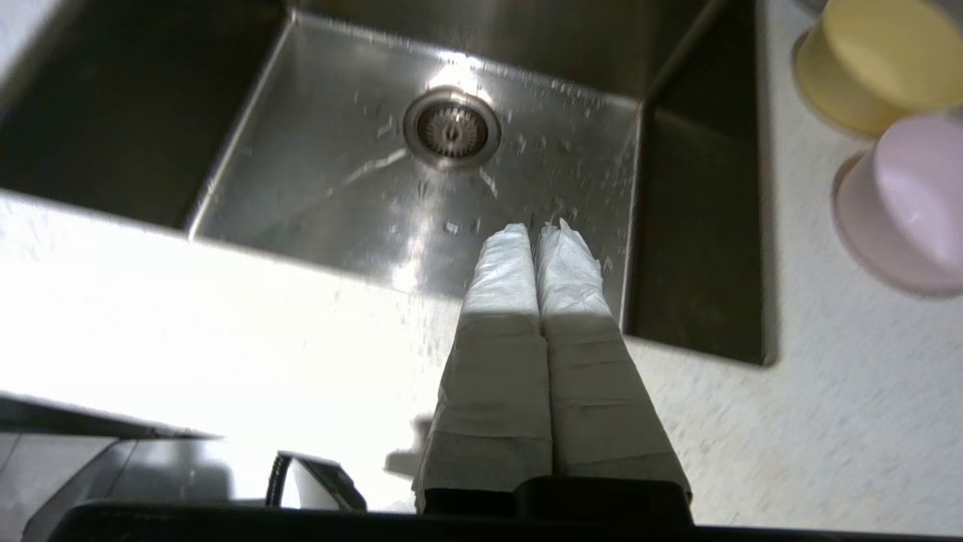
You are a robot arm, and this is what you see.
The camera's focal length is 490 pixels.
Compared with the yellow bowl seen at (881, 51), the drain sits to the left in the photo.
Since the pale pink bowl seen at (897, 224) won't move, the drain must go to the right in the image to meet it.
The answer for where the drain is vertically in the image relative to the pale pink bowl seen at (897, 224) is up.
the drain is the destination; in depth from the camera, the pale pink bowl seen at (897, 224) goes farther
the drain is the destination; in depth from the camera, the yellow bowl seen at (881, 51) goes farther
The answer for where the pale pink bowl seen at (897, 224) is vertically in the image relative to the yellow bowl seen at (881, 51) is down.
